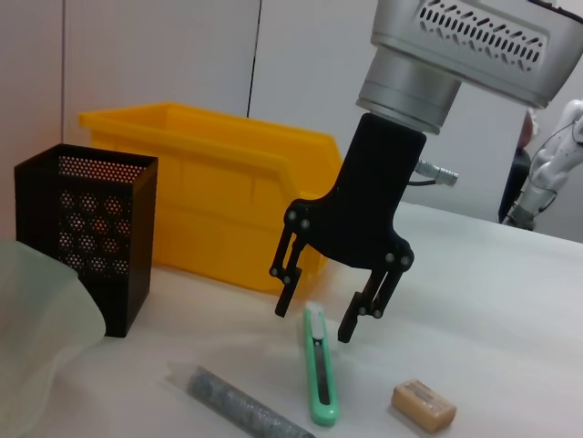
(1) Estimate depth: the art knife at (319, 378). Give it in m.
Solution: 0.347 m
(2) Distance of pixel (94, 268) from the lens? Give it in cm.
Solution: 35.5 cm
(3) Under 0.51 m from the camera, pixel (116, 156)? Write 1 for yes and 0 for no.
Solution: 1
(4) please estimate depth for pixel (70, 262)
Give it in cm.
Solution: 35.5 cm
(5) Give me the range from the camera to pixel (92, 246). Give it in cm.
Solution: 35.1 cm
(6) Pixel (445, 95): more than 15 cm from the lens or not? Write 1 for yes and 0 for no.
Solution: 1
